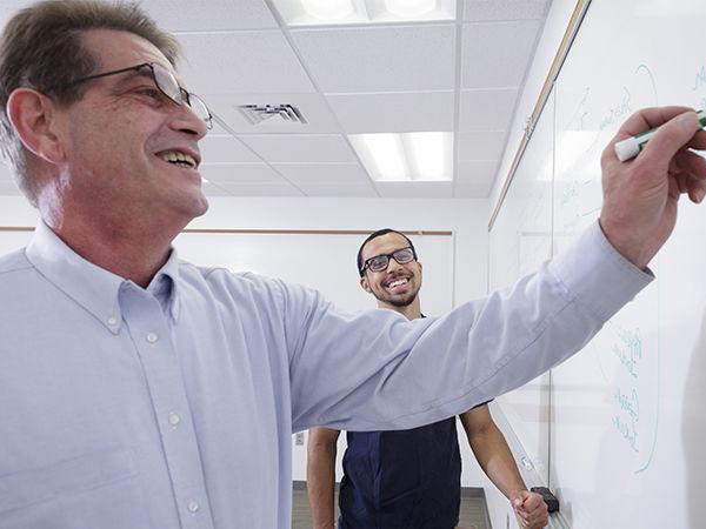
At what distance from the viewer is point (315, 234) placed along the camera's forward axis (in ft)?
15.4

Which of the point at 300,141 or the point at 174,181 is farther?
the point at 300,141

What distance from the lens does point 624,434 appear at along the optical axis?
810 mm

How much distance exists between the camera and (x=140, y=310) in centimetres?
76

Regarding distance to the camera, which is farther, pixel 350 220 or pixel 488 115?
pixel 350 220

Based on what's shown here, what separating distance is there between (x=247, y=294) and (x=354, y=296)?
3631mm

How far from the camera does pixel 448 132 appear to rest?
9.50ft

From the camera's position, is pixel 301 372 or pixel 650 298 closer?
pixel 650 298

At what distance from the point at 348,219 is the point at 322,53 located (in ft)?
8.69

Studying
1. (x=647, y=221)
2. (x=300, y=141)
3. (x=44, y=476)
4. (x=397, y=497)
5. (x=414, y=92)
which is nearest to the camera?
(x=647, y=221)

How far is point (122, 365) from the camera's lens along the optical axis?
71cm

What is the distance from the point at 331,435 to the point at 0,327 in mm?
1259

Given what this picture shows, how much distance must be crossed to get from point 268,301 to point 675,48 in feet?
2.29

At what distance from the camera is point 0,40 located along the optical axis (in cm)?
84

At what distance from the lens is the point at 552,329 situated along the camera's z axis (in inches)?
23.6

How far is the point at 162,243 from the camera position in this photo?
2.73ft

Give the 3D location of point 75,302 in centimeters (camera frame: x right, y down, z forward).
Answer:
(-36, 5, 72)

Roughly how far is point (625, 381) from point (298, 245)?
4005 millimetres

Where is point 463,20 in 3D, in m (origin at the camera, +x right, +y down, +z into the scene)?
(0.37, -0.81, 1.76)

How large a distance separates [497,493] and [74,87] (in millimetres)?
2813

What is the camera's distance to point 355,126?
9.36ft

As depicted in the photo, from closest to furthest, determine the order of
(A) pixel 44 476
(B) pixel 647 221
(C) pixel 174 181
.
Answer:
(B) pixel 647 221 < (A) pixel 44 476 < (C) pixel 174 181

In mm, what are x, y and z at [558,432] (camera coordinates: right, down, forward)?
(526, 429, 1336)
